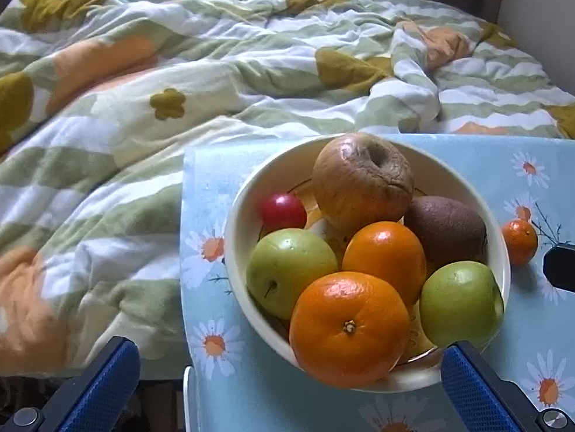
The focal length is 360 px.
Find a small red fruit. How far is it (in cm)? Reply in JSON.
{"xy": [280, 211], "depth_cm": 24.7}
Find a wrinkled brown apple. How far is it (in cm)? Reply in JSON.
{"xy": [364, 185], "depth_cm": 21.6}
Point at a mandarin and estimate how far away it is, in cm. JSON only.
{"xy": [351, 322], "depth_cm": 15.5}
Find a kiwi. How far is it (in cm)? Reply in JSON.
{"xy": [448, 227], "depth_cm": 23.3}
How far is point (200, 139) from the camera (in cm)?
58.6
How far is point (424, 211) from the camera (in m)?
0.24
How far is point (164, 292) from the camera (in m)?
0.41
